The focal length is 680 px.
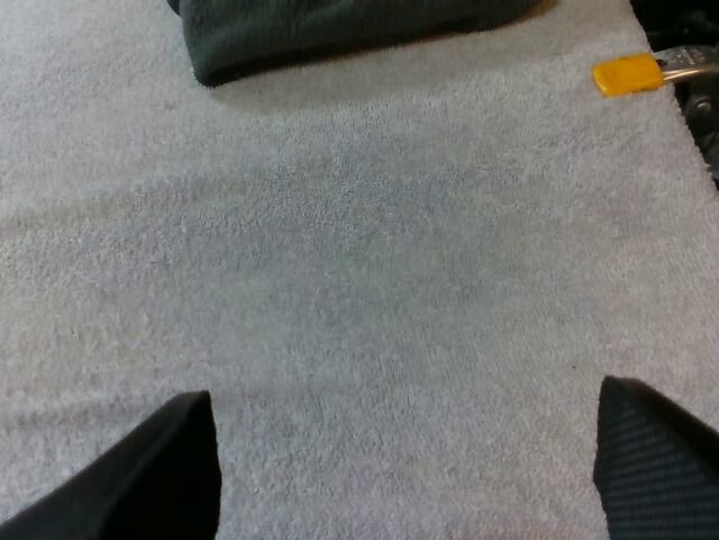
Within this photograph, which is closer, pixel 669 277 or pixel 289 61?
pixel 669 277

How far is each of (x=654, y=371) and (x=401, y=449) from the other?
10.8 cm

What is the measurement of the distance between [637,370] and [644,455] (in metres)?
0.202

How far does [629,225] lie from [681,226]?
2.2cm

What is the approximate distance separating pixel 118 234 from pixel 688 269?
0.961 ft

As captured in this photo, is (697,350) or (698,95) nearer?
(697,350)

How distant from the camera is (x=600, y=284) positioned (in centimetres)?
31.0

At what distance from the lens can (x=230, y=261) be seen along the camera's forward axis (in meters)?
0.357

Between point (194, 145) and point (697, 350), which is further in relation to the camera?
point (194, 145)

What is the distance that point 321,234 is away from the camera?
35.7 cm

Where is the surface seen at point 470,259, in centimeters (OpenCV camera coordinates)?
(5.0, -1.0, 33.1)

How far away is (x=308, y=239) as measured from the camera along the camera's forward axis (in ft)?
1.172

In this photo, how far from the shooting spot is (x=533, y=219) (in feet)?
1.110

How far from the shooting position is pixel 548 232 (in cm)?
33.3

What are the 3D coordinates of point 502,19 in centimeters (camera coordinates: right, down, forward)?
(8.4, -16.3, 43.1)

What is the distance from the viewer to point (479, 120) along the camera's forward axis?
0.387 metres

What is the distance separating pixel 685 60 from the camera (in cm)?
38.2

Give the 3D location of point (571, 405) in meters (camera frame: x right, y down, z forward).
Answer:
(0.082, 0.051, 0.279)

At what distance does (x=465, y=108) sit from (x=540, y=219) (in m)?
0.095

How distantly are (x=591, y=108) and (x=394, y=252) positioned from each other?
140 mm

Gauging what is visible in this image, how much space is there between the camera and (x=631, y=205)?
0.333 m
